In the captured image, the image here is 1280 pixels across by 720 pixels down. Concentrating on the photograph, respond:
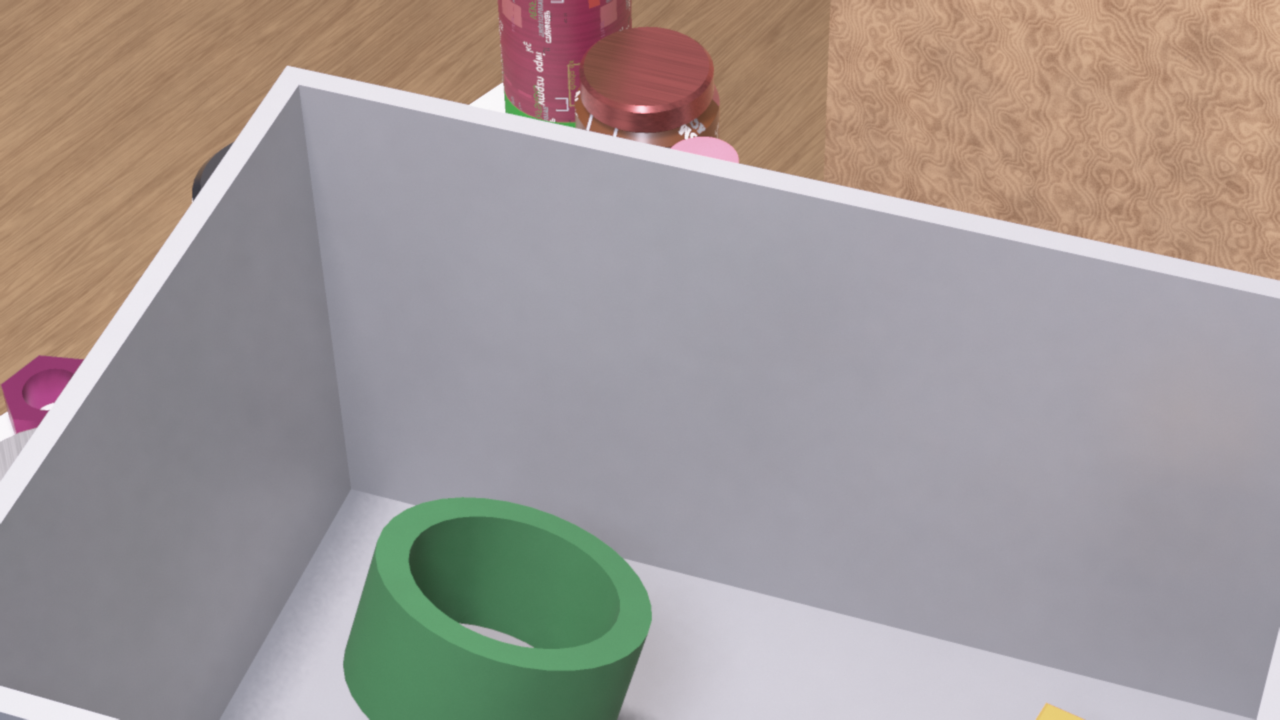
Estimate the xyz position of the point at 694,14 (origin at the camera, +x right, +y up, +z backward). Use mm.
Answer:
(51, 324, -2686)

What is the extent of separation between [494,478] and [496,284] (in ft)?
0.36

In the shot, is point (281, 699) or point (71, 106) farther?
point (71, 106)

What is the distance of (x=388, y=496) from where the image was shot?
1189mm

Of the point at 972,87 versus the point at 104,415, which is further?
the point at 972,87

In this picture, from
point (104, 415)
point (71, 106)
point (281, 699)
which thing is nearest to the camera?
point (104, 415)

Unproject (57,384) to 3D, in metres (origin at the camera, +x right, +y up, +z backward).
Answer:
(-0.250, -0.011, -1.229)

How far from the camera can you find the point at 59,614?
3.109 ft

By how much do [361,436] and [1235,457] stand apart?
1.181ft

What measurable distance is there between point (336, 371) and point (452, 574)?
14.4 cm

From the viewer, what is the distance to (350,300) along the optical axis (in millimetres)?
1113

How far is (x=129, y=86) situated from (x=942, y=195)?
119.1 cm

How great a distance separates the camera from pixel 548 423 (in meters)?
1.12

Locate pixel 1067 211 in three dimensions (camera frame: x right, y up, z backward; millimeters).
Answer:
(235, 82, -1577)

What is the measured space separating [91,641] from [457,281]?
20.3 centimetres

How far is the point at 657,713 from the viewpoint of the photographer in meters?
1.11

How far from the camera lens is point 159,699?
1047 millimetres

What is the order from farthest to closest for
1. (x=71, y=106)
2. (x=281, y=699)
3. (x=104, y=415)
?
(x=71, y=106) → (x=281, y=699) → (x=104, y=415)

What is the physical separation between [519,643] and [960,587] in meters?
0.17

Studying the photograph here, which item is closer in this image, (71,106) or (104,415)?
(104,415)

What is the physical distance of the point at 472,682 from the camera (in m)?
0.96

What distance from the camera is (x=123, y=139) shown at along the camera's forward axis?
2.57 m

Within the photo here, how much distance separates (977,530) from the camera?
1081mm
